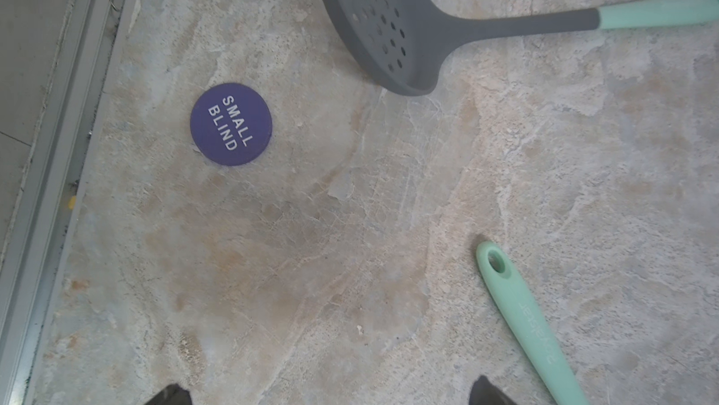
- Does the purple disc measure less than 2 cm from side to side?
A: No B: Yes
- A
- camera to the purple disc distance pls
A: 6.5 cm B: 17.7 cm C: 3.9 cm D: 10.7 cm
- B
